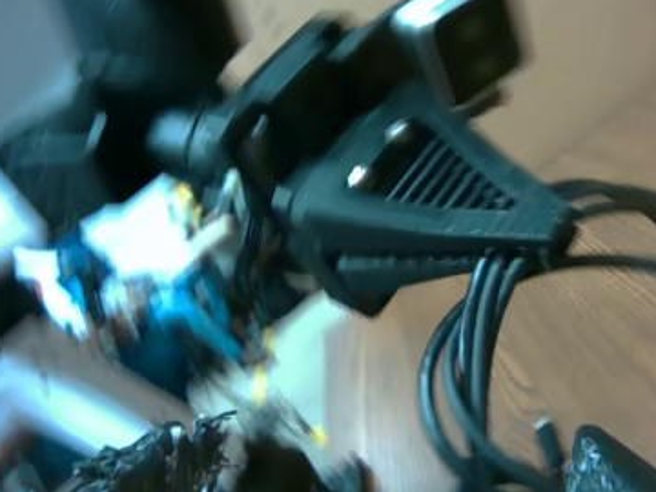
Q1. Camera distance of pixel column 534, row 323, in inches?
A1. 25.3

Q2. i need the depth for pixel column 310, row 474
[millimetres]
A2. 497

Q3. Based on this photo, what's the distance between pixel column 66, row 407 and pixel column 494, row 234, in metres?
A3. 0.397

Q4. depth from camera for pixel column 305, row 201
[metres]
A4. 0.187

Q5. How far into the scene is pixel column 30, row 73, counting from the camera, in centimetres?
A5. 329.9

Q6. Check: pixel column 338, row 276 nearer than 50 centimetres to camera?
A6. yep

